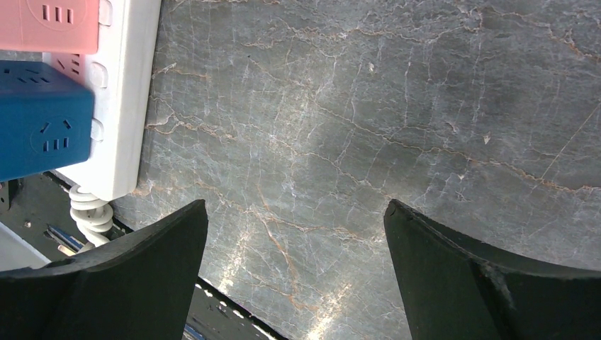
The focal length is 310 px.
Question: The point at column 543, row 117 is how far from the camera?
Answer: The camera is 15cm from the point at column 543, row 117.

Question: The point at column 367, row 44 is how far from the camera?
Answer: The camera is 17cm from the point at column 367, row 44.

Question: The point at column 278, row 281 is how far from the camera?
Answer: The camera is 25cm from the point at column 278, row 281.

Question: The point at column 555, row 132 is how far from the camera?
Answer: The camera is 15cm from the point at column 555, row 132.

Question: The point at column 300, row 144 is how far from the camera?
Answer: The camera is 20cm from the point at column 300, row 144.

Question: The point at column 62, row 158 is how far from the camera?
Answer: The camera is 22cm from the point at column 62, row 158.

